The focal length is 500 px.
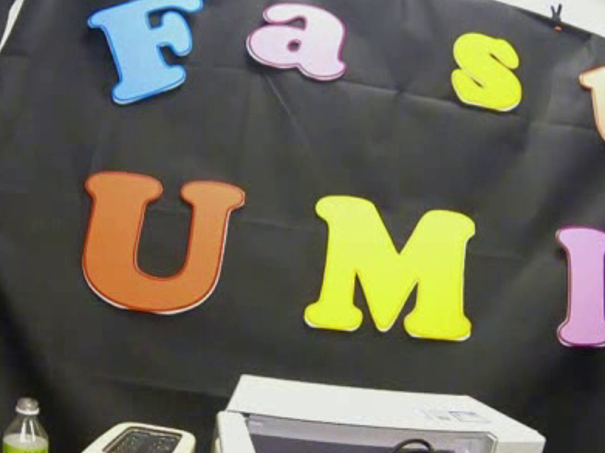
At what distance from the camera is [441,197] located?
99.7 centimetres

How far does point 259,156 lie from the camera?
3.181 feet

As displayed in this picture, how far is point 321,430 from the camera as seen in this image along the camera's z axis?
499 millimetres

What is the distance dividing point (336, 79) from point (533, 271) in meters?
0.613

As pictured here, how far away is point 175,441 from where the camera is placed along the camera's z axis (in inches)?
22.39

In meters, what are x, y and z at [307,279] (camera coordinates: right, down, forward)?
(0.010, 0.111, 0.919)

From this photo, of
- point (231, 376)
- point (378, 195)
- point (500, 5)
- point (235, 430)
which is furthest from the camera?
point (500, 5)

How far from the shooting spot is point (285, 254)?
0.926 m

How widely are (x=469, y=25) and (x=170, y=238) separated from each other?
0.940 m

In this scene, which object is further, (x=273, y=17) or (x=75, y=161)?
(x=273, y=17)

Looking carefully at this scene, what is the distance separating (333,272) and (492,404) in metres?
0.444

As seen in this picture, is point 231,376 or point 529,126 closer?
point 231,376

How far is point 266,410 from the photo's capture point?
53.2 cm

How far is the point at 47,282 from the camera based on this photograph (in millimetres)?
830

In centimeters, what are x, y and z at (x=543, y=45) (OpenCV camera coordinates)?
(65.9, -56.0, 113.3)

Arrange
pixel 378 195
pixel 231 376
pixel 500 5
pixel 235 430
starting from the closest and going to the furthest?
pixel 235 430, pixel 231 376, pixel 378 195, pixel 500 5

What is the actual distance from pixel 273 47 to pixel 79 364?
0.845 m

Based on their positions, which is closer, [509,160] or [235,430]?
[235,430]

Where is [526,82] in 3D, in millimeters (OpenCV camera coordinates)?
(563, -413, 1095)

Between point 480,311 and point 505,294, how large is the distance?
70mm

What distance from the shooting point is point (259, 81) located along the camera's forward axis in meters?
1.004

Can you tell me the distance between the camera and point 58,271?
840 mm

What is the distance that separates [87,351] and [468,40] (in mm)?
1167
